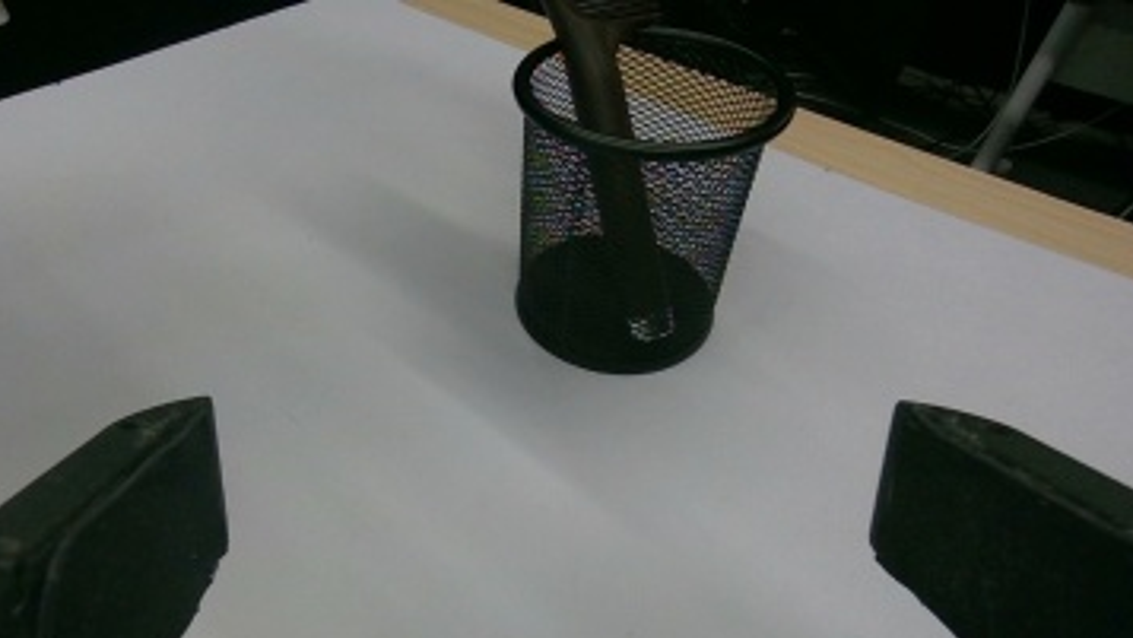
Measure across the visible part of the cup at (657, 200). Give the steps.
True size ≈ 7.7 cm
Edge pixels: (525, 149), (735, 231)
Size in pixels = √((735 - 525)² + (231 - 149)²) = 225 px
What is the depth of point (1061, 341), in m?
0.282
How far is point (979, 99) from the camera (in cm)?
162.2
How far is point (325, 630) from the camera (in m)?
0.204
